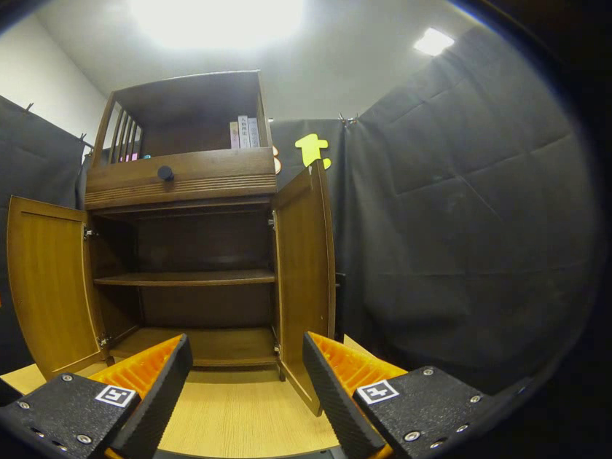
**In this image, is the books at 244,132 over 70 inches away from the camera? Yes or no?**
no

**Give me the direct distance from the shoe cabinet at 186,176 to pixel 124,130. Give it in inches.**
The distance is about 19.8 inches.

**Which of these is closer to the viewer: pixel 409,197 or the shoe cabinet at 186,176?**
The nearer one is the shoe cabinet at 186,176.

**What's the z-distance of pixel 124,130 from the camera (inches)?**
Looks like 25.1 inches.

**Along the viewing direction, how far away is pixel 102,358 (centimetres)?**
39.1 centimetres or so.

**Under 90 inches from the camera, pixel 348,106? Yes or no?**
yes

